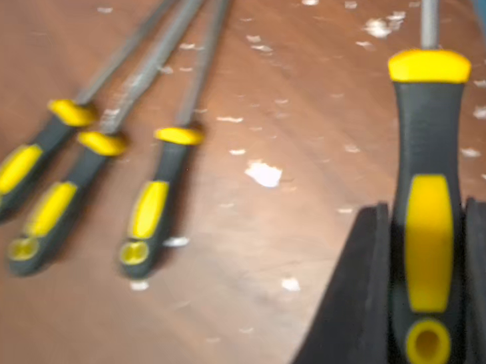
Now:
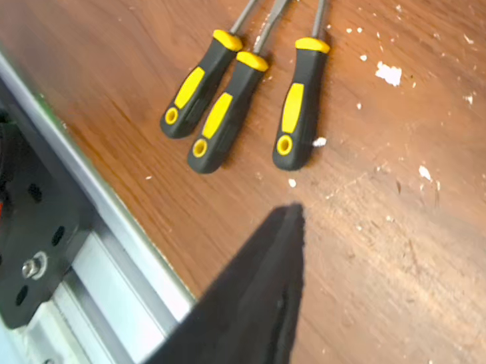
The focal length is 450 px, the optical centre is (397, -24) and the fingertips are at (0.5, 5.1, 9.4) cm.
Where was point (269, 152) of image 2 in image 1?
[113, 251]
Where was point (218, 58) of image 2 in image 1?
[59, 135]
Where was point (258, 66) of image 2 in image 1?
[111, 151]
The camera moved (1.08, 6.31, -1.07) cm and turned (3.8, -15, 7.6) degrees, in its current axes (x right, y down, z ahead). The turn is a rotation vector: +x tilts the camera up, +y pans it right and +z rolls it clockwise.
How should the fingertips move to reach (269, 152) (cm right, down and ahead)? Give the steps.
Same point in image 1: (113, 251)
Lens distortion: small
Corrected for the turn = (113, 251) rotated by (-3.8, 15, -7.6) degrees = (285, 286)
Shift in y = 286 − 152 = 134 px
Pixels from centre = 286 − (-24) = 310 px
Depth = (focal length × move down − pixels from centre × move ahead) / shift = (450 × 6.31 − 310 × (-1.07)) / 134 = (2839.5 − (-331.7)) / 134 = 3171.2 / 134 = 23.7 cm
Right of the camera ≈ -6.8 cm
Down from the camera ≈ 8.7 cm
From the fingertips = (right, down, depth) − fingertips = (-6.8, 8.7, 23.7) − (0.5, 5.1, 9.4) = (-7.3, 3.6, 14.3) cm
Between the fingers? no
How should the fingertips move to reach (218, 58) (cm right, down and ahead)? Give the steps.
Same point in image 1: (59, 135)
Lens distortion: small
Corrected for the turn = (59, 135) rotated by (-3.8, 15, -7.6) degrees = (232, 177)
Shift in y = 177 − 58 = 119 px
Pixels from centre = 177 − (-24) = 201 px
Depth = (focal length × move down − pixels from centre × move ahead) / shift = (450 × 6.31 − 201 × (-1.07)) / 119 = (2839.5 − (-215.07)) / 119 = 3054.57 / 119 = 25.7 cm
Right of the camera ≈ -10.3 cm
Down from the camera ≈ 4.3 cm
From the fingertips = (right, down, depth) − fingertips = (-10.3, 4.3, 25.7) − (0.5, 5.1, 9.4) = (-10.8, -0.8, 16.3) cm
Between the fingers? no
